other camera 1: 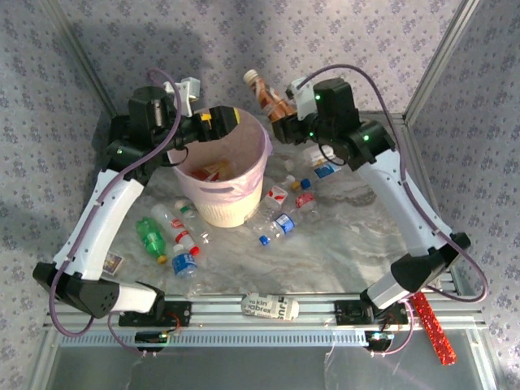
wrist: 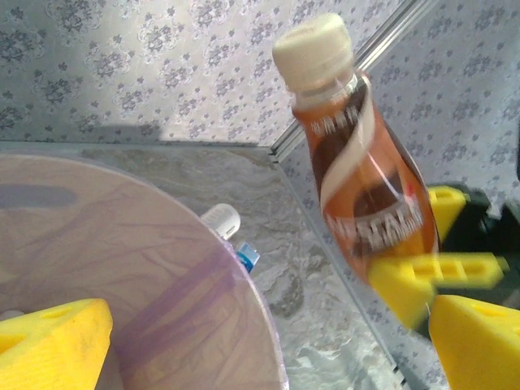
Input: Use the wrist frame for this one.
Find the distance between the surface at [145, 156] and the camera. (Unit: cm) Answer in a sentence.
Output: The z-distance from the camera to the surface at [145, 156] is 64.1 cm.
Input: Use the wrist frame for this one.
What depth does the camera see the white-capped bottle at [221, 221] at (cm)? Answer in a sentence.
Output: As far as I can tell, the white-capped bottle at [221, 221] is 57.0 cm from the camera.
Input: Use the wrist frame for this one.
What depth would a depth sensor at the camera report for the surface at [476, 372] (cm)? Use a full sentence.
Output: The distance from the camera to the surface at [476, 372] comes out to 7.3 cm.
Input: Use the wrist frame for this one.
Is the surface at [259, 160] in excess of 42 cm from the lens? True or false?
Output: True
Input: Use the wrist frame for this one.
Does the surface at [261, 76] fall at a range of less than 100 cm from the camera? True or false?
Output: True
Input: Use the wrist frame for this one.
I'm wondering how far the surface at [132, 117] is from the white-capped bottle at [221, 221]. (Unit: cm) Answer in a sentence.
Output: The real-world distance between the white-capped bottle at [221, 221] and the surface at [132, 117] is approximately 26.1 cm.
